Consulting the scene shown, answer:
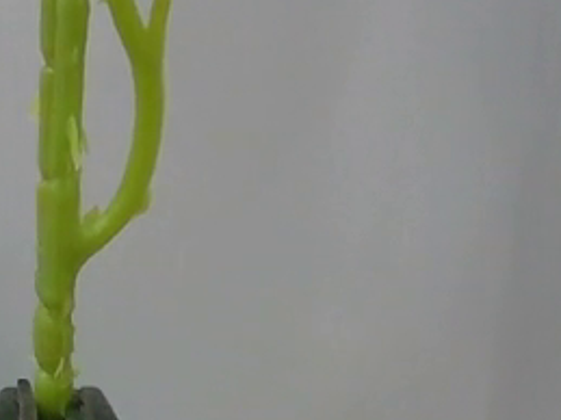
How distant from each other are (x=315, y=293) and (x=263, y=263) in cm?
2.4

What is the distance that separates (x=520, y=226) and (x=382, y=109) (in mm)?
54

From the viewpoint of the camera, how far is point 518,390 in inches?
12.76

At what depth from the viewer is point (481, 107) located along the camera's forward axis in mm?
294

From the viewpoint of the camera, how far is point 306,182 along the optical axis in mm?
343

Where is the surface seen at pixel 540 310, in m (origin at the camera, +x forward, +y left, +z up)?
(0.309, -0.076, -0.030)

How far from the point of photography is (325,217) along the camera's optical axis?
34.4cm

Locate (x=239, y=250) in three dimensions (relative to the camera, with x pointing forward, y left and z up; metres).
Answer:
(0.376, 0.018, -0.016)

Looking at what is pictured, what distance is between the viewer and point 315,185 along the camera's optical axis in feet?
1.120

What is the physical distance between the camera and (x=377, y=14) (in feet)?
0.995

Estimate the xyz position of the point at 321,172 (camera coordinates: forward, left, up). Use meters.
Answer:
(0.337, -0.013, 0.013)

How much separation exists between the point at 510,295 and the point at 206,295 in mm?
131

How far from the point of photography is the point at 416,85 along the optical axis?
0.998ft

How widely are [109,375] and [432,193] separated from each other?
0.220m

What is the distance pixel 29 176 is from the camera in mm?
448

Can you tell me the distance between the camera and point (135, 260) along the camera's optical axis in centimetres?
42.1
